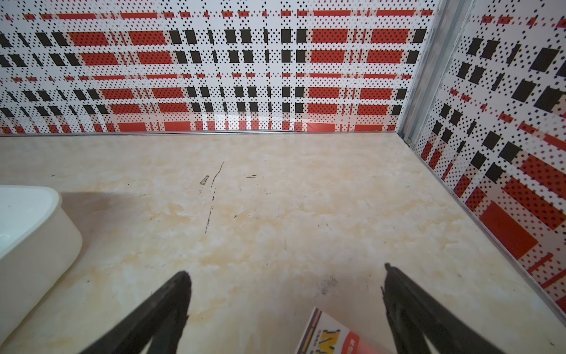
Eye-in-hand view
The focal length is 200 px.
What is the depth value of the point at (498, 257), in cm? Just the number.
21.5
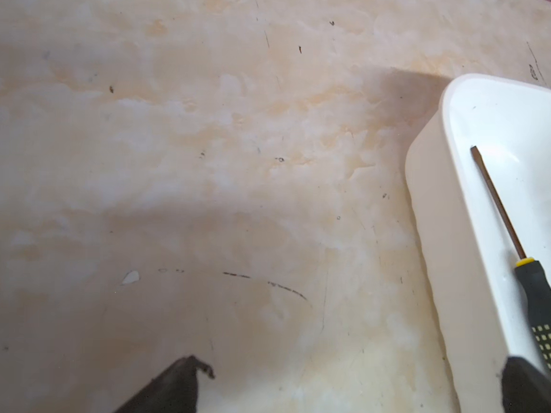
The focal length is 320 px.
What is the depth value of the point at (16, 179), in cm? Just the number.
18.1
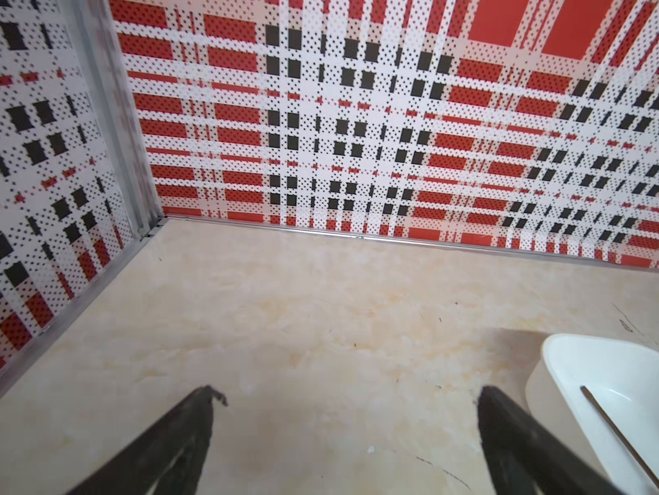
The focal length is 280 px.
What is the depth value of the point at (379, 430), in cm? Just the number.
26.1
